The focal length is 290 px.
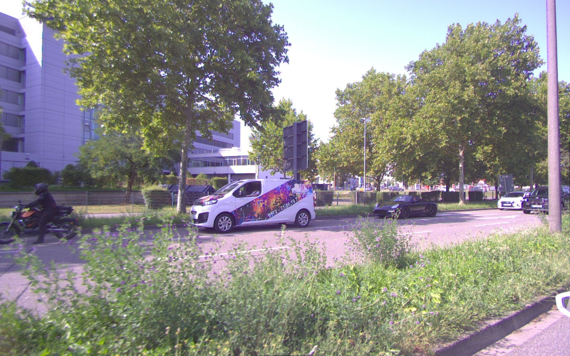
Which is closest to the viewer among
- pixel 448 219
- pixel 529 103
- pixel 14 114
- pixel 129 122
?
pixel 448 219

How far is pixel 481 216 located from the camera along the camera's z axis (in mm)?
15152

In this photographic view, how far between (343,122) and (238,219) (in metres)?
26.3

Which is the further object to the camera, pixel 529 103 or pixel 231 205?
pixel 529 103

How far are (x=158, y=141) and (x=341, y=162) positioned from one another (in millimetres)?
22286

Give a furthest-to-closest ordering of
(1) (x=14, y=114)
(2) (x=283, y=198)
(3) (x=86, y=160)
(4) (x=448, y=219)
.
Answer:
(1) (x=14, y=114), (3) (x=86, y=160), (4) (x=448, y=219), (2) (x=283, y=198)

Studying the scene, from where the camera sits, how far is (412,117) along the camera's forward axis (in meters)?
24.1

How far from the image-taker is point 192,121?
16846 mm

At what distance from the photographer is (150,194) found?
20.3m

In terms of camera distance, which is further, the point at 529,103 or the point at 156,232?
the point at 529,103

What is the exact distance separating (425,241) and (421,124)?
59.6 ft

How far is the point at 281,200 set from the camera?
1132cm

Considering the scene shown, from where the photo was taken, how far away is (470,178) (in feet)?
152

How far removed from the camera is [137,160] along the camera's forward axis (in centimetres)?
2606

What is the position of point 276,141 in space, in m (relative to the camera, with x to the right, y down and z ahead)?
(-1.37, -4.75, 37.76)

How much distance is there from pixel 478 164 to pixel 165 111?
135ft

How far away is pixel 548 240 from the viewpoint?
5.89m

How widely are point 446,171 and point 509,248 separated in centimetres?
4312

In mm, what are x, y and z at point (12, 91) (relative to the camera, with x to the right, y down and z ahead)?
(-45838, -14170, 48710)

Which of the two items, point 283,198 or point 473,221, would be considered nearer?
point 283,198

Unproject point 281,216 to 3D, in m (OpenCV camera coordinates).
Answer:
(-0.22, 1.34, 11.20)

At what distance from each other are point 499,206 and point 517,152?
12876 millimetres

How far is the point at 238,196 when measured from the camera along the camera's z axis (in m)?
10.4
